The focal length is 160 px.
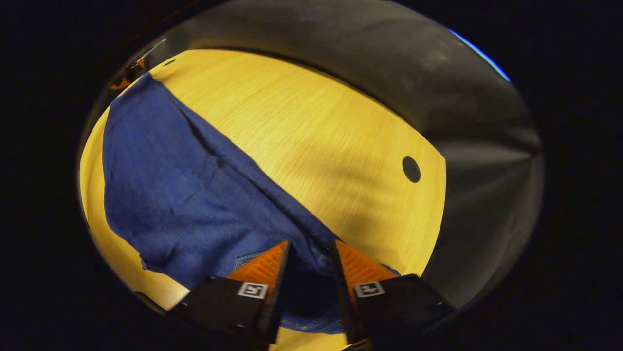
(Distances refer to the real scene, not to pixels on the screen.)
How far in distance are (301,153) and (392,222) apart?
16.4cm

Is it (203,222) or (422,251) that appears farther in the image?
(422,251)

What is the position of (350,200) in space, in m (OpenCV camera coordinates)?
(0.047, 0.029, 0.184)

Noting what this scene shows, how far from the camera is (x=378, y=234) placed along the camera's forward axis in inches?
7.14

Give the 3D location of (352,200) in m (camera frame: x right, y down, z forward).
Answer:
(0.049, 0.029, 0.185)

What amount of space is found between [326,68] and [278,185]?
29.3 cm

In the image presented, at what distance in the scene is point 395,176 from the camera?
218 mm

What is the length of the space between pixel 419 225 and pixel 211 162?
323mm

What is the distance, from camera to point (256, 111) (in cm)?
19.0

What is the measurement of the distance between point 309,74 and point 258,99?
0.454 feet

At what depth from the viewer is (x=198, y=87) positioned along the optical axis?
183 millimetres

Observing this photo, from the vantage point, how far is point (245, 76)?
0.209 m

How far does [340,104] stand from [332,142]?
0.098 m

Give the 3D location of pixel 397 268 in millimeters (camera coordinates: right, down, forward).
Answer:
(130, 154, 175)

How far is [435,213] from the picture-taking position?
23.2cm

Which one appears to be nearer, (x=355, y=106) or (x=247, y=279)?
(x=247, y=279)

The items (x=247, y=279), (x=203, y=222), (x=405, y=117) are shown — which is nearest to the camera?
(x=247, y=279)

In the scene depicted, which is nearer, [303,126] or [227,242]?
[227,242]

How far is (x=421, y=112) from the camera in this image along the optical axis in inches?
9.30

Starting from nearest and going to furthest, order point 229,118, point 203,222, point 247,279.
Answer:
point 247,279 < point 203,222 < point 229,118

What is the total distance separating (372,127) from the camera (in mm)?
235

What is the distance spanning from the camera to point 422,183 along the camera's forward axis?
239 mm

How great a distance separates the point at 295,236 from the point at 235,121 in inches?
7.09
